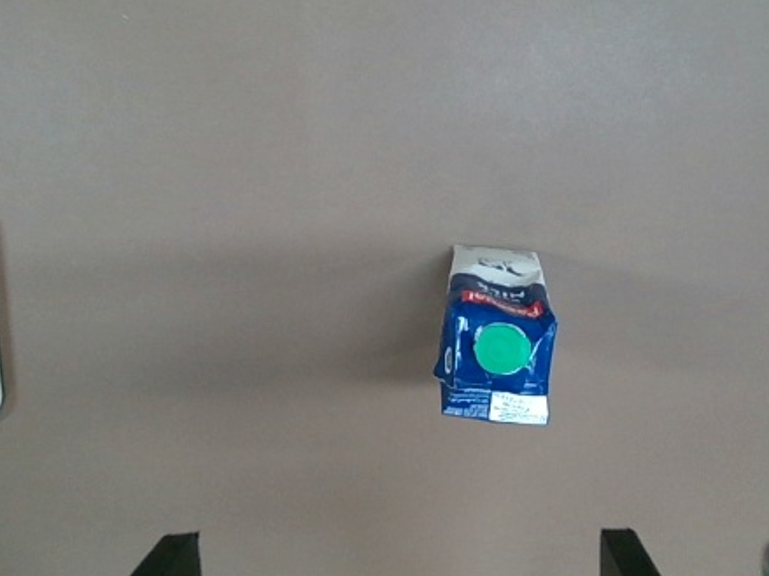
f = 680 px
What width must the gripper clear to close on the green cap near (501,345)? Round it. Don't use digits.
Four centimetres

